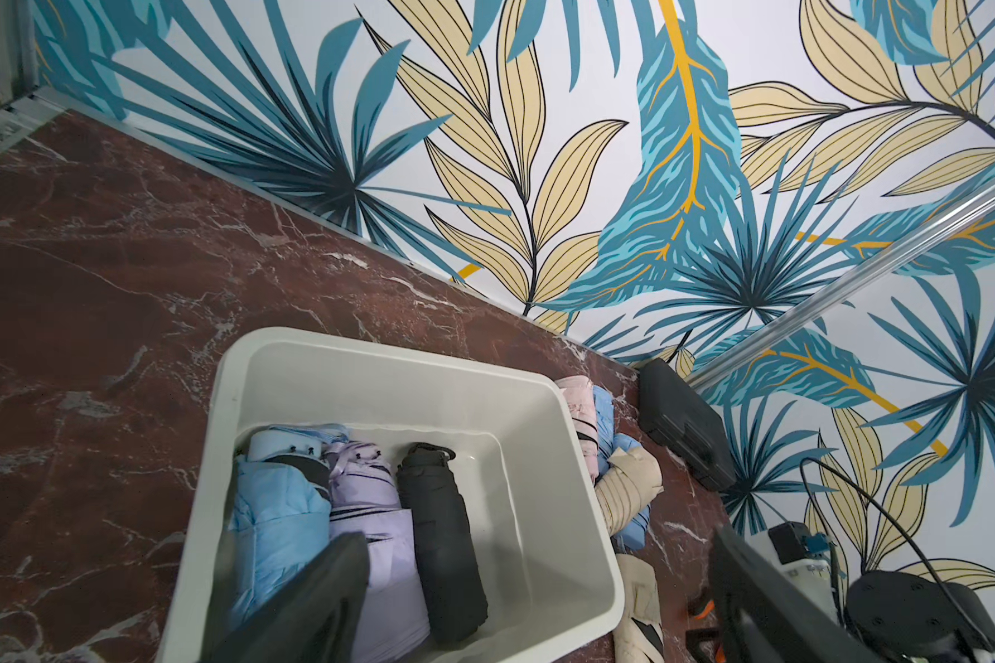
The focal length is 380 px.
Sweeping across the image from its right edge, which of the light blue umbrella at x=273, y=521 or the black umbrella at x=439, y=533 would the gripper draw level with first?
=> The black umbrella
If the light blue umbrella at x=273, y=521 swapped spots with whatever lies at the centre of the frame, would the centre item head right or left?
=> Left
